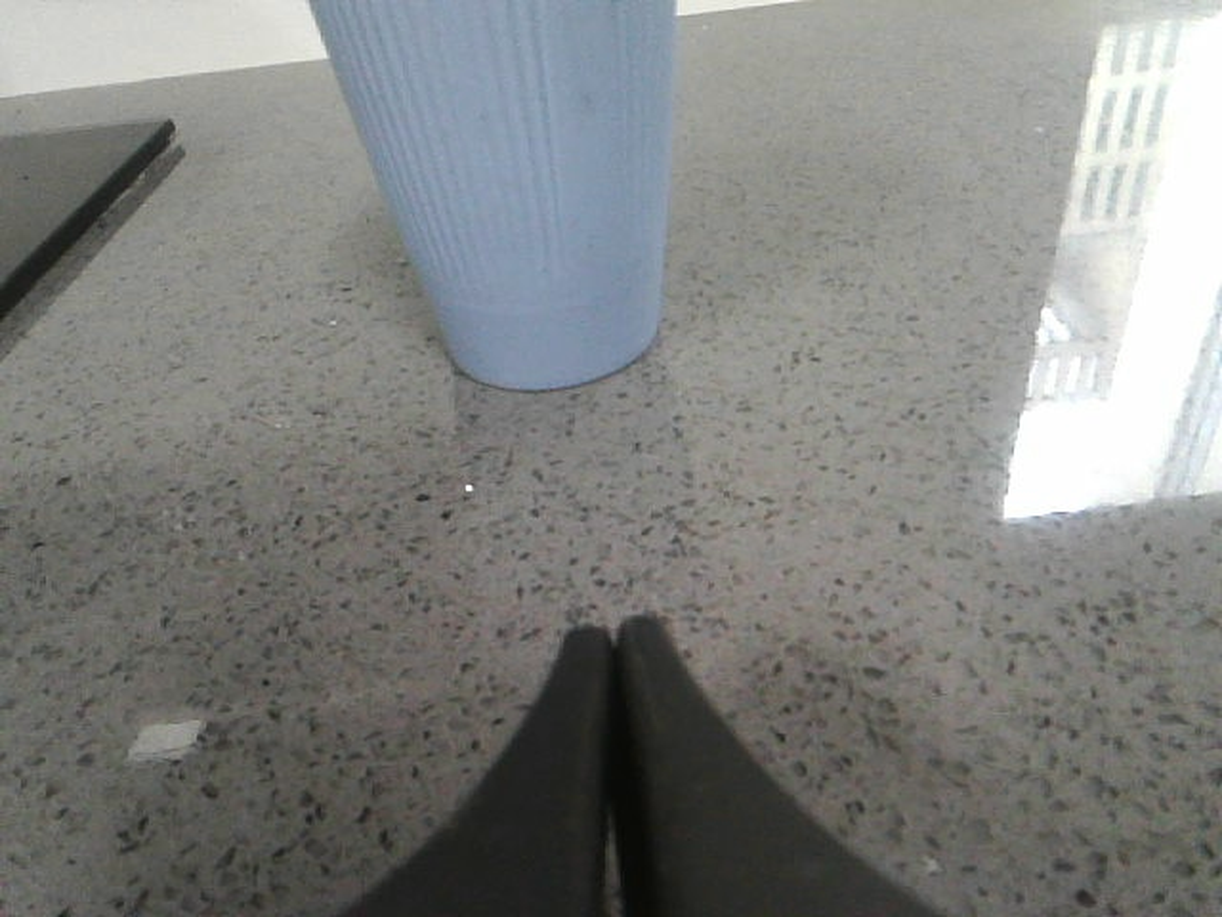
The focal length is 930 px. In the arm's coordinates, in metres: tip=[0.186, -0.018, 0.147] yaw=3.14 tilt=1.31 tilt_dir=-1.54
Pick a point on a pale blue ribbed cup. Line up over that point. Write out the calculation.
Pale blue ribbed cup: at (506, 182)
Where the gripper would land: (650, 830)
Offset right in the picture ≈ -0.017 m
Offset up in the picture ≈ 0.107 m
Picture right, in the arm's axes = (cos(yaw), sin(yaw)) = (cos(3.14), sin(3.14)) = (-1.000, 0.002)
Picture up, in the arm's axes = (-sin(yaw), cos(yaw)) = (-0.002, -1.000)
Move = offset right × picture right + offset up × picture up = -0.017 × (-1.000, 0.002) + 0.107 × (-0.002, -1.000) = (0.017, -0.107) m
New position = tip + move = (0.186, -0.018) + (0.017, -0.107) = (0.203, -0.125) m
Distance to move = √(0.017² + (-0.107)²) = 0.108 m
Already lined up (within 0.02 m)? 0.108 ≥ 0.02, so no
